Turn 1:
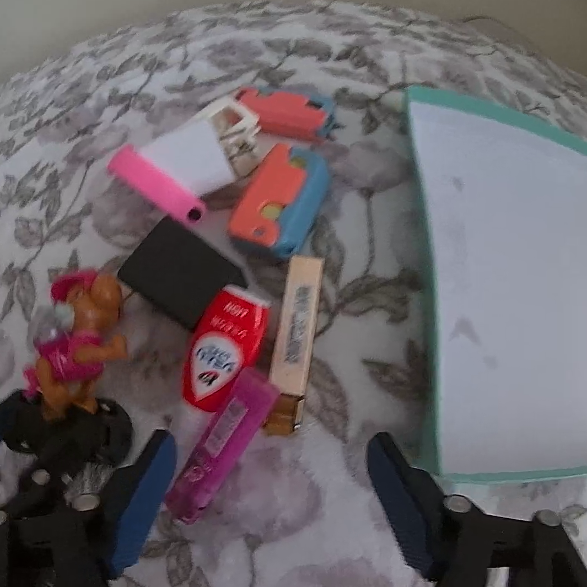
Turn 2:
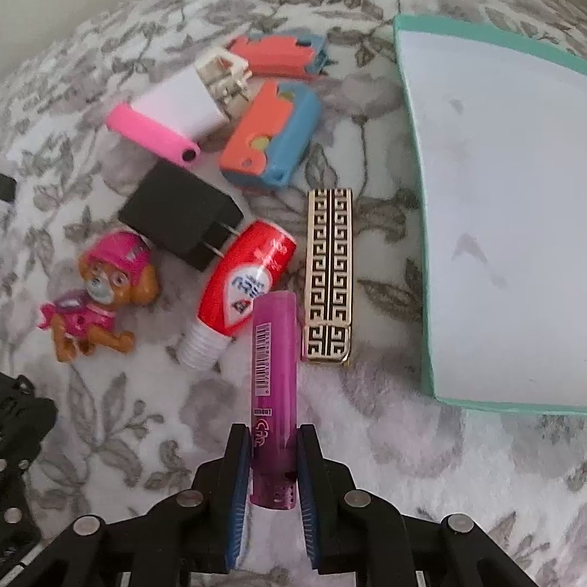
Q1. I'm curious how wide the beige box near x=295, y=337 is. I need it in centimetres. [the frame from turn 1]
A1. 1.6 centimetres.

